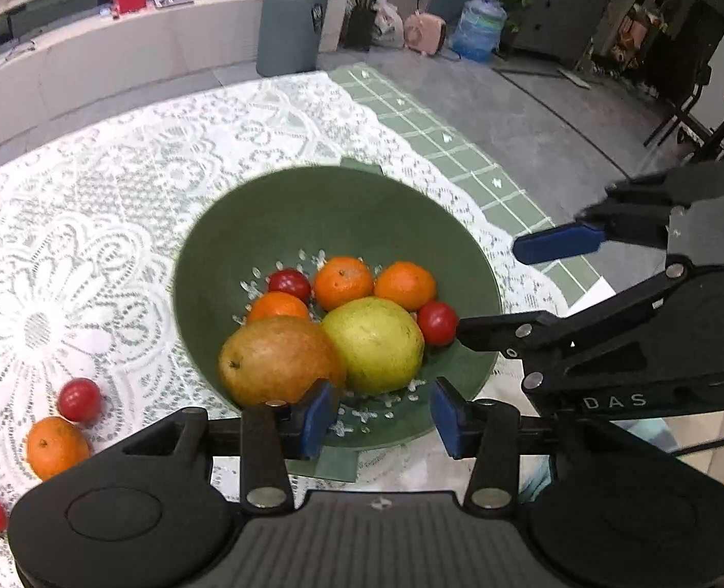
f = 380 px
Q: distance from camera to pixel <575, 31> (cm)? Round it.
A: It's 224 centimetres away.
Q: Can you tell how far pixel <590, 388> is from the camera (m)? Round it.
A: Roughly 0.10 metres.
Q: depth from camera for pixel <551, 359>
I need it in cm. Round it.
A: About 12 centimetres from the camera.
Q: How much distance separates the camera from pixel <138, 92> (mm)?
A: 1153 millimetres from the camera.
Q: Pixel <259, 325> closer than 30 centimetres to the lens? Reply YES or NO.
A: YES
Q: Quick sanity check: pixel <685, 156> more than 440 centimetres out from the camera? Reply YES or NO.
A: NO
